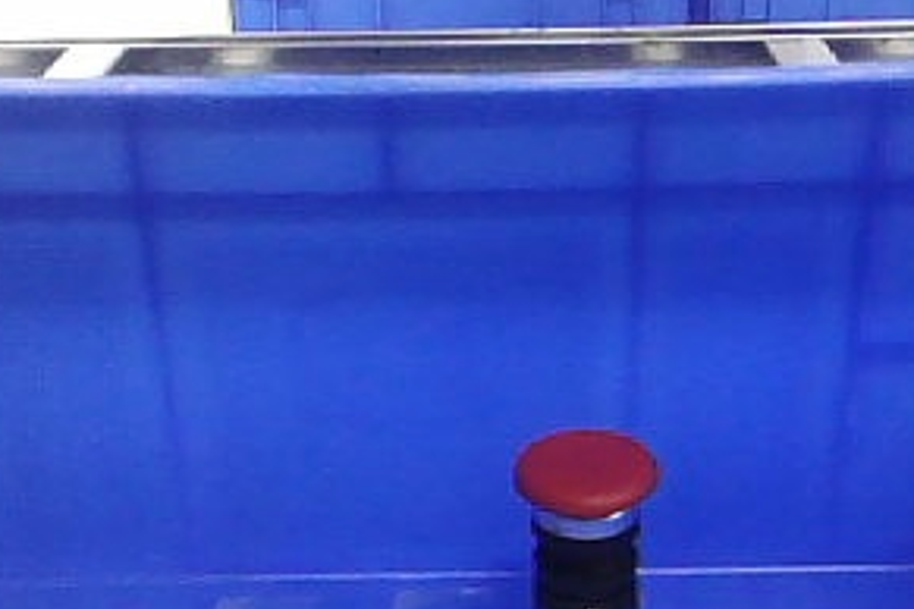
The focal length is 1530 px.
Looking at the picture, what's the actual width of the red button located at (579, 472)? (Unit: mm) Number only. 35
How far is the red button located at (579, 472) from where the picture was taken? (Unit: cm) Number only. 38.6
